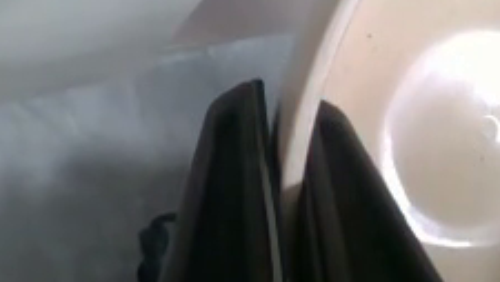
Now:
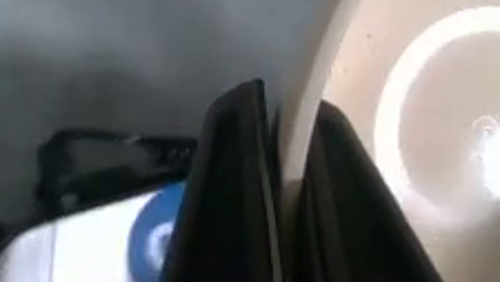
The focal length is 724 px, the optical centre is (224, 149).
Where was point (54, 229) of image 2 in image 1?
out of view
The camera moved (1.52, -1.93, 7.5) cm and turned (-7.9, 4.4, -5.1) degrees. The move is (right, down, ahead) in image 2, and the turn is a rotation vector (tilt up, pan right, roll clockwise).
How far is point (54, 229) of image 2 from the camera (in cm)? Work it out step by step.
Same point in image 1: out of view, so can't triangulate
Depth ~ 46.8 cm
